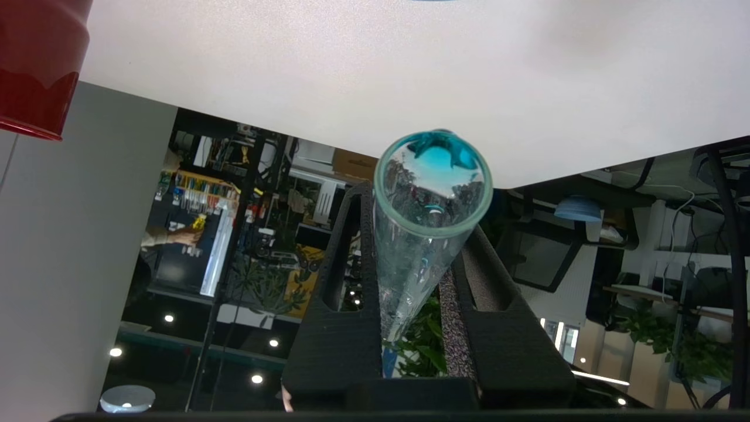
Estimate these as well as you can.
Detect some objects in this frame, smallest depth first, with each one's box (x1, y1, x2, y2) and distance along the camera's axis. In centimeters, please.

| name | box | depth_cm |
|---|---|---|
| red cup | [0, 0, 92, 141] | 18.9 |
| blue lamp shade | [554, 196, 601, 222] | 185.4 |
| black office chair | [494, 175, 656, 292] | 206.1 |
| cardboard box | [332, 148, 378, 181] | 252.2 |

